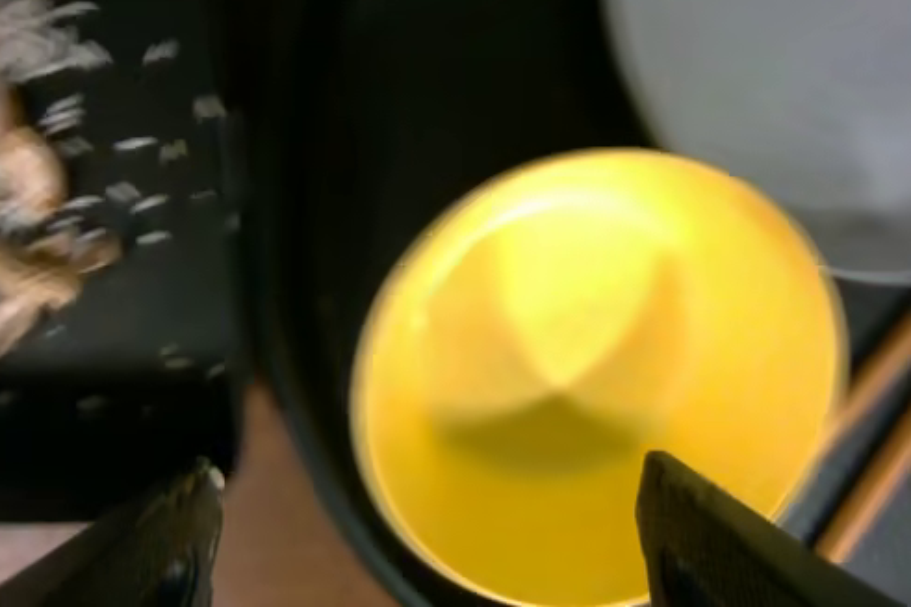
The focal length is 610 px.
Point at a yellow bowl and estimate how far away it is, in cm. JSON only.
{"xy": [600, 375], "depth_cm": 19.2}
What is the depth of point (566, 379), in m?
0.19
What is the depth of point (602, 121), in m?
0.18
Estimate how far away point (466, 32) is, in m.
0.17
